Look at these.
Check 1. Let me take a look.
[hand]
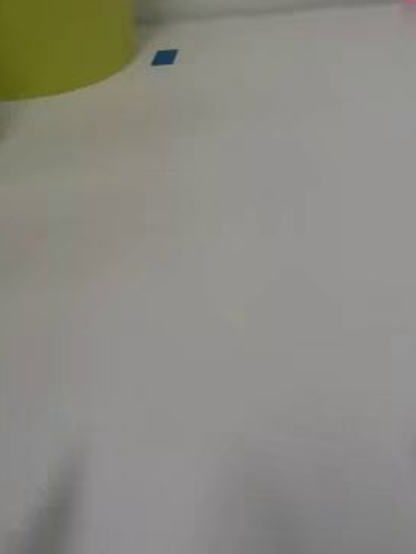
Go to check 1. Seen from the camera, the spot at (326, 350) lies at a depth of 223 mm.
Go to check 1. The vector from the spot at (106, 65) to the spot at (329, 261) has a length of 290 mm.
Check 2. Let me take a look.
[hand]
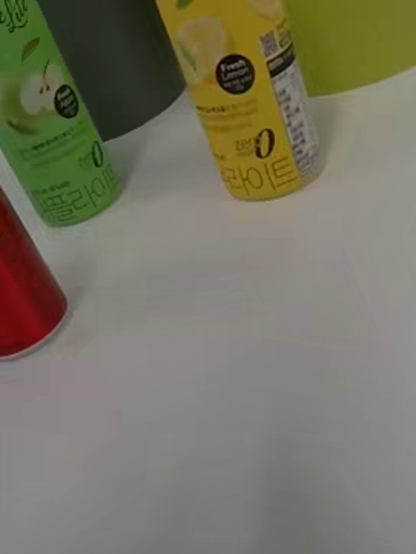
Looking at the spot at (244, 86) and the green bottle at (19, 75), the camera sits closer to the spot at (244, 86).
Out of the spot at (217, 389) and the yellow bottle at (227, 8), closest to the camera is the spot at (217, 389).
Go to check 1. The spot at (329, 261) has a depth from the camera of 263 mm.
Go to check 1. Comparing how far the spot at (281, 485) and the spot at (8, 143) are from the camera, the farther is the spot at (8, 143).
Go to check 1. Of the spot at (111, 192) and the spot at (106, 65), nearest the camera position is the spot at (111, 192).
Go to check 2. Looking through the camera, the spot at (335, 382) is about 231 mm away.
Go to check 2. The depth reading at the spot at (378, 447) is 203 mm.
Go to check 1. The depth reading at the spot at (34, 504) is 188 mm.
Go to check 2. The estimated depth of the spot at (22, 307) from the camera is 299 mm.
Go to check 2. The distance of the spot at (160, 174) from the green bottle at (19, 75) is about 122 mm.
